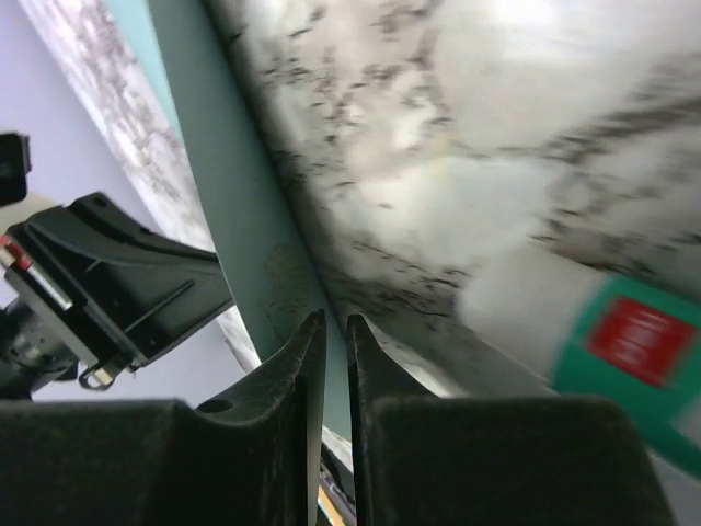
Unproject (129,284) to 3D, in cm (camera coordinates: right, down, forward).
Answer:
(-12.5, 1.0, 23.8)

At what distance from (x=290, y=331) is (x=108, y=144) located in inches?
23.38

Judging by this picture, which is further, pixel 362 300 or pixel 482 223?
pixel 362 300

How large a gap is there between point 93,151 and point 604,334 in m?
0.753

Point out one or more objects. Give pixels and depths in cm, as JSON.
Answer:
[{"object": "red label", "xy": [641, 338], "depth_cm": 5.5}]

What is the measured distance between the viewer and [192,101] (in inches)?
5.06

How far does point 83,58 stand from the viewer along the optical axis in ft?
1.212

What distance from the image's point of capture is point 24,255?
0.221m

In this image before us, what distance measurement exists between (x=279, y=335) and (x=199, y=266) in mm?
94

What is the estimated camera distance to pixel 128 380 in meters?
0.734

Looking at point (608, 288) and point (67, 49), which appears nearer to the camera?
point (608, 288)

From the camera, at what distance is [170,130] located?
25.1 centimetres

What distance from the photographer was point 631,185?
2.17 inches

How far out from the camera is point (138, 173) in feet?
1.670

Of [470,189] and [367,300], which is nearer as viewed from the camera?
[470,189]

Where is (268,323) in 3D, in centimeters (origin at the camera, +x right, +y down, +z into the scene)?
(-3.1, 2.1, 15.9)

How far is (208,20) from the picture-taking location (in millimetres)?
126

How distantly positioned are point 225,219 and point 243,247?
0.037 feet
